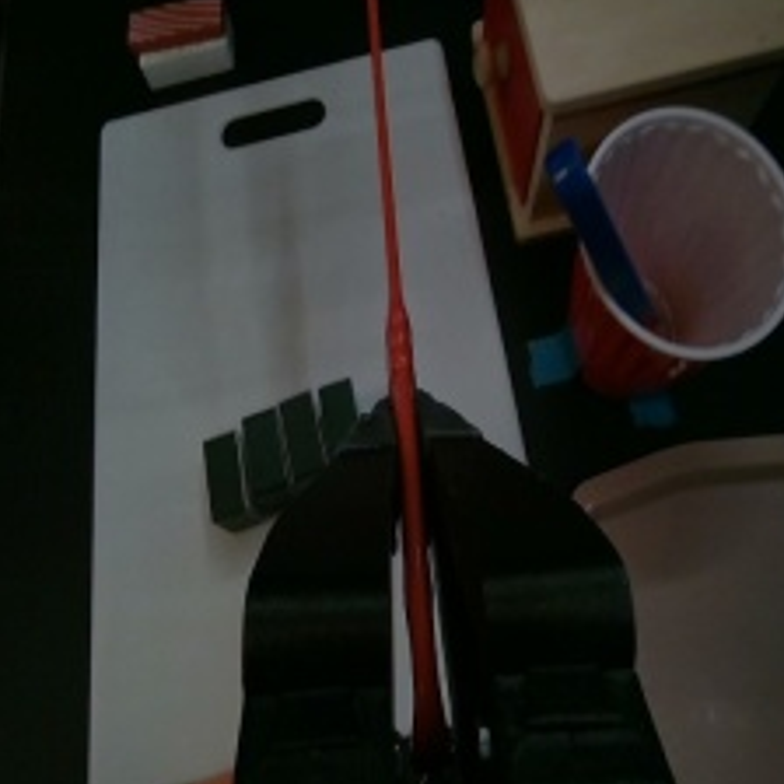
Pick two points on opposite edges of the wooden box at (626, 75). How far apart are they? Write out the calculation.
Real size ≈ 18.2 cm
Edges: (477, 75), (775, 75)
Apparent size = 775 - 477 = 298 px
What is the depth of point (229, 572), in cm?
33.8
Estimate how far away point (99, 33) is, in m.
0.474
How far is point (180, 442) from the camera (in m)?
0.364
